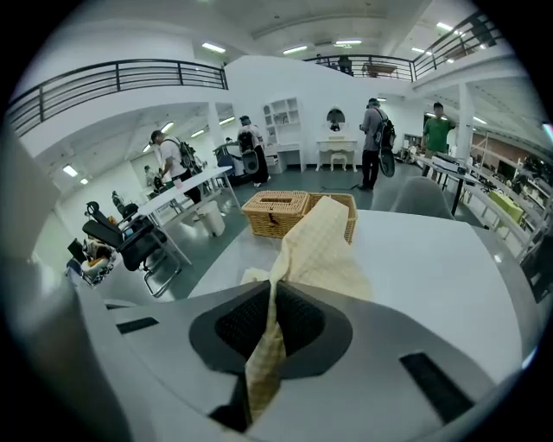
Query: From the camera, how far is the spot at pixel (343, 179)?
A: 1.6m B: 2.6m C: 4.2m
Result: B
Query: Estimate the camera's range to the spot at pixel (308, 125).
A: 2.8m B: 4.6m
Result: A
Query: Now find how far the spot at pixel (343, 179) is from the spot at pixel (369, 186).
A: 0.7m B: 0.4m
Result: A
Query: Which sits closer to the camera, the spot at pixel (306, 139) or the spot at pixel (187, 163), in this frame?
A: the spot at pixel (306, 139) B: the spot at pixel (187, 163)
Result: B
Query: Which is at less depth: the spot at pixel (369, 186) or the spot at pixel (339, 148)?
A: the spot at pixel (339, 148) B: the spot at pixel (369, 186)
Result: B
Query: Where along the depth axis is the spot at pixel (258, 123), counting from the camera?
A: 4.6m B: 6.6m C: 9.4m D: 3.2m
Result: D
